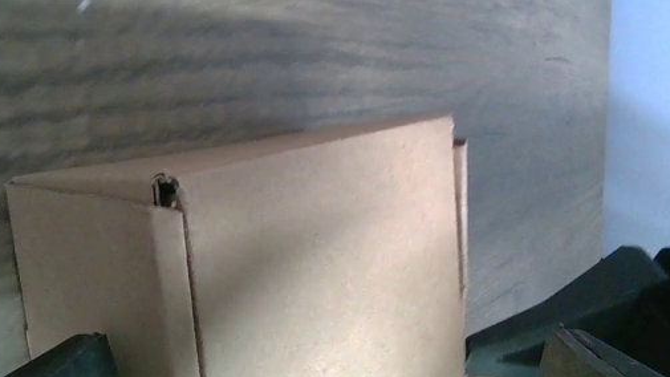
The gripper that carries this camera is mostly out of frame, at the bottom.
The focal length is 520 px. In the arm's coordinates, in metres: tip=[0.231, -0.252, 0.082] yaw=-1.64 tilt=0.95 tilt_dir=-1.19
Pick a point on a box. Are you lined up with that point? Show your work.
Box: at (271, 282)
Where the gripper would land, going straight down: (277, 345)
Offset right in the image: about -0.001 m
Offset up in the image: about 0.013 m
Image right, in the arm's axes = (cos(yaw), sin(yaw)) = (cos(-1.64), sin(-1.64)) = (-0.069, -0.998)
Image up, in the arm's axes = (-sin(yaw), cos(yaw)) = (0.998, -0.069)
Move = offset right * image right + offset up * image up = -0.001 * (-0.069, -0.998) + 0.013 * (0.998, -0.069) = (0.013, 0.000) m
Target = tip + move = (0.231, -0.252) + (0.013, 0.000) = (0.244, -0.252) m
Length of the move = sqrt(0.013^2 + 0.000^2) = 0.013 m
Lined up (within 0.02 m)? 0.013 < 0.02, so yes
